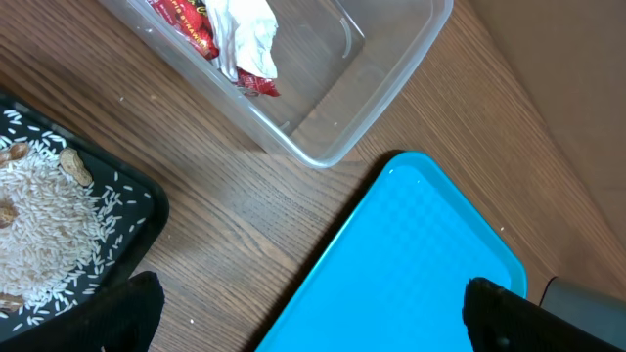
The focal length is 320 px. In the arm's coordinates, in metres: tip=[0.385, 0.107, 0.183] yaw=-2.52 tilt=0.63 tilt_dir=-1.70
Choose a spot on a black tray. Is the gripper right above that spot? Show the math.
Black tray: pixel (151, 209)
Spot straight below the gripper: (212, 213)
Error right in the picture ~ -0.045 m
Error up in the picture ~ 0.005 m
Picture right, in the arm's axes = (cos(yaw), sin(yaw)) = (cos(-2.52), sin(-2.52)) = (-0.813, -0.582)
Picture up, in the arm's axes = (-sin(yaw), cos(yaw)) = (0.582, -0.813)
Move = error right * picture right + error up * picture up = -0.045 * (-0.813, -0.582) + 0.005 * (0.582, -0.813) = (0.039, 0.022) m
Goal = tip + move = (0.385, 0.107) + (0.039, 0.022) = (0.424, 0.129) m
Distance to move = sqrt(0.039**2 + 0.022**2) = 0.045 m
Lined up (within 0.02 m)? 0.045 >= 0.02, so no
